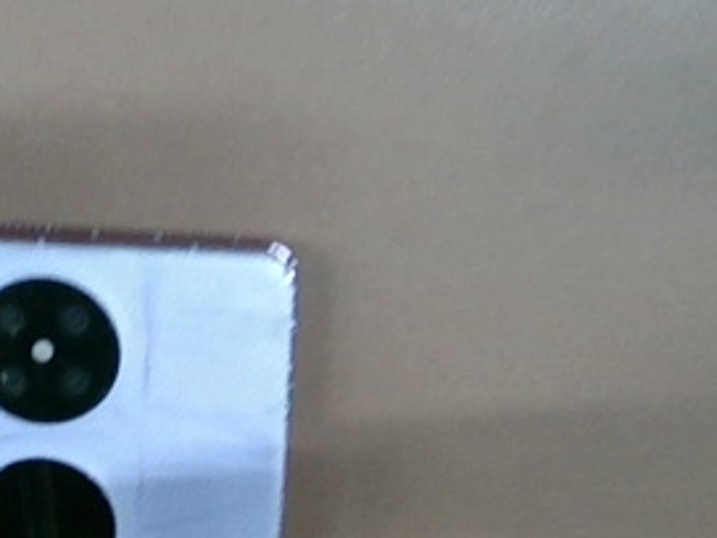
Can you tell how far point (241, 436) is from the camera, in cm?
21.5cm
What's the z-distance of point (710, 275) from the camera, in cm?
23.5cm
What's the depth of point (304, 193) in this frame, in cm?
22.0cm
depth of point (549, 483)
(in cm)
24.2cm
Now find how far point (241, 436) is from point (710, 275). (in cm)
10.8cm
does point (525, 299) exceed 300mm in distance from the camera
no
